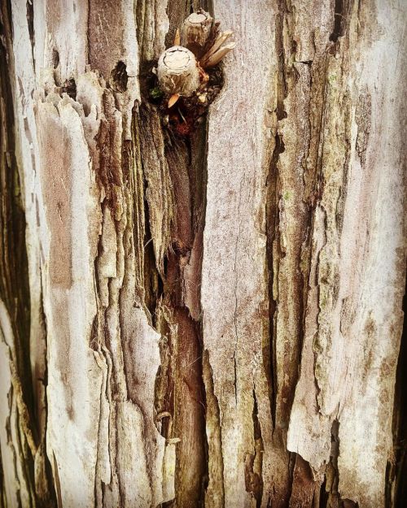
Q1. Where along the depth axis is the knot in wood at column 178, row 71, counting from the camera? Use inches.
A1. about 15.3 inches

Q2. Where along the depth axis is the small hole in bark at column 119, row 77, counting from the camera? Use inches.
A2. about 16.0 inches

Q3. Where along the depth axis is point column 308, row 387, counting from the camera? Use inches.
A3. about 17.1 inches

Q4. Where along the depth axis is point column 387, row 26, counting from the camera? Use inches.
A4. about 16.5 inches

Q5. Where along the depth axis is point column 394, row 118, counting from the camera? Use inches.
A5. about 16.9 inches

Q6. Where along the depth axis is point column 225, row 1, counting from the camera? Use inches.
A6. about 16.2 inches

